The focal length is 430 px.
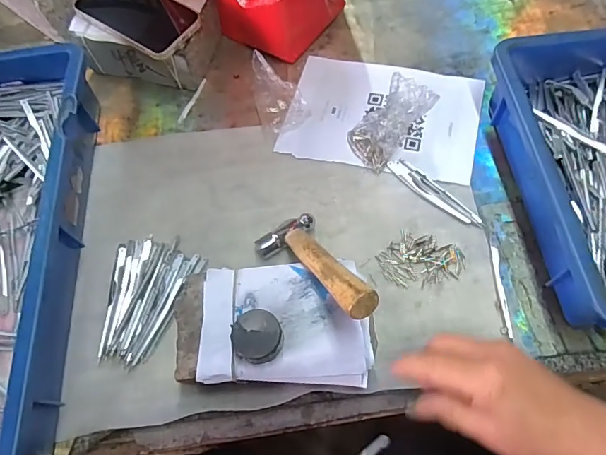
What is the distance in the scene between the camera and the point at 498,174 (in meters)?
0.445

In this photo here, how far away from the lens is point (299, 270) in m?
0.370

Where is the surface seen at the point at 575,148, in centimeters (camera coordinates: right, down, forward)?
(26.1, -7.6, 41.1)

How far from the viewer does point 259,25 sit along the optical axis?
485 mm

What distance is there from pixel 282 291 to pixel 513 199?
253 millimetres

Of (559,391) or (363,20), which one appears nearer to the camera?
(559,391)

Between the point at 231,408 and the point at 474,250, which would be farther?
the point at 474,250

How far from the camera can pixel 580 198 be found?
38.3 cm

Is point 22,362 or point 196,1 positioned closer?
point 22,362

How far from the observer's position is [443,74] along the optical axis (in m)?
0.499

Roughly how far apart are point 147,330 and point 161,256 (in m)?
0.070

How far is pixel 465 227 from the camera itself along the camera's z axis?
16.55 inches

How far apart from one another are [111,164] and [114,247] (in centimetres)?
9.9

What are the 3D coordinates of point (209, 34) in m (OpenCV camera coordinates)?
(-0.111, -0.227, 0.507)

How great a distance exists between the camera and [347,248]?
1.373 ft

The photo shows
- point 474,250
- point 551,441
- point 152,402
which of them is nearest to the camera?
point 551,441

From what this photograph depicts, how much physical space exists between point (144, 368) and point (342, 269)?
0.669 ft

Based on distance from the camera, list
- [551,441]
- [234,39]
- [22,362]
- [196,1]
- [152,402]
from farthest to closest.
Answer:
[234,39] > [196,1] > [152,402] > [22,362] > [551,441]

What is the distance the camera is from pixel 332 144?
46.8 centimetres

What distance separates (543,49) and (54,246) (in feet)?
1.693

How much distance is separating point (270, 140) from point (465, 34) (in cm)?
28.0

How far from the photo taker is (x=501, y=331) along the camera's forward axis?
1.229 ft

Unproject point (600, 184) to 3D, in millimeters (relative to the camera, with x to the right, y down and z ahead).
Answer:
(269, -39, 388)
